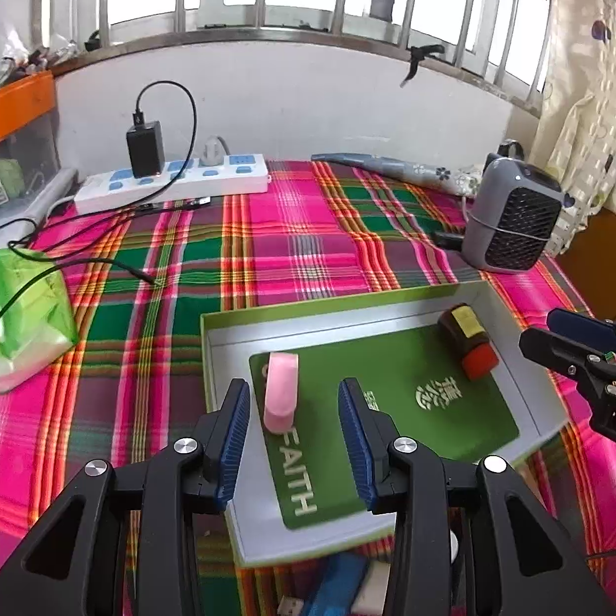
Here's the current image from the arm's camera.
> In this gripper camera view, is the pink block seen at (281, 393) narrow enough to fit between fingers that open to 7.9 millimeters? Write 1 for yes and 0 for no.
0
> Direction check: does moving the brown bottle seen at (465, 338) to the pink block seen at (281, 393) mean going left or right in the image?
Left.
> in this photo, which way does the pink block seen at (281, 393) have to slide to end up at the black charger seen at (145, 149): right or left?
Left.
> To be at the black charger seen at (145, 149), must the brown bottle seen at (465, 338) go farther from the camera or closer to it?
Farther.
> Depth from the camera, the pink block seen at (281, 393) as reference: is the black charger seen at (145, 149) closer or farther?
Farther.
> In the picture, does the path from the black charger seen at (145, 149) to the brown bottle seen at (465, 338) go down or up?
Down.
